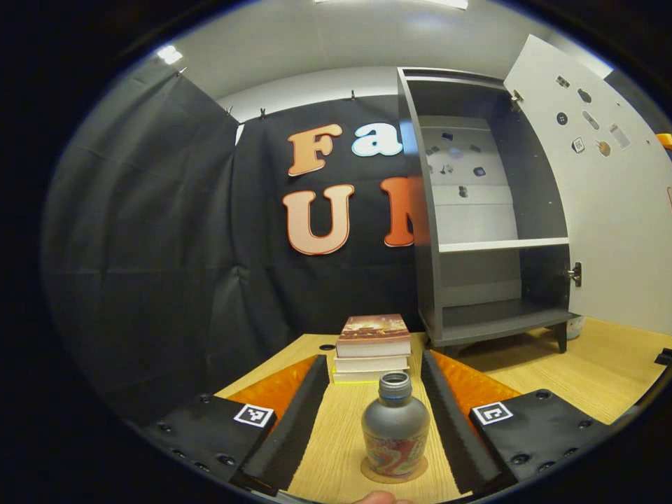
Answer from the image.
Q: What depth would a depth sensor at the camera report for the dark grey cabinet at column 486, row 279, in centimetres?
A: 56.1
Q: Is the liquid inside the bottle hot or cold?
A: I can't tell from the photo whether the bottle holds any liquid, let alone its temperature.
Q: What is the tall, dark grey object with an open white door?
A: It is a cabinet.
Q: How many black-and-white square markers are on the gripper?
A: Two markers.
